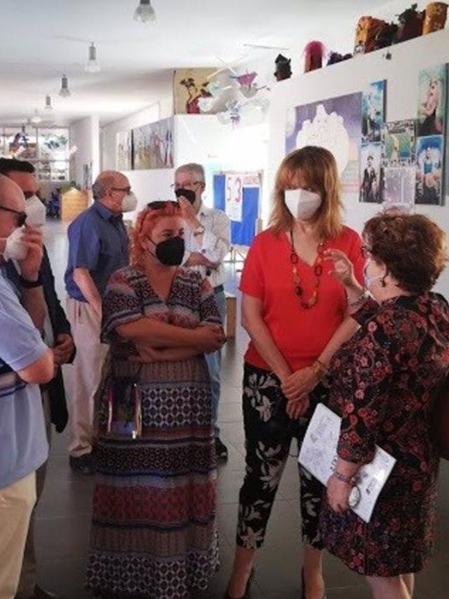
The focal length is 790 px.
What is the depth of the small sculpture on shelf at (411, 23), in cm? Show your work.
Edges: (411, 5), (409, 39)
Actual span ≈ 33.2 cm
Span in pixels = √((411 - 409)² + (39 - 5)²) = 34 px
Depth = focal length · actual span / span in pixels = 790 · 33.2 / 34 = 771.4 cm
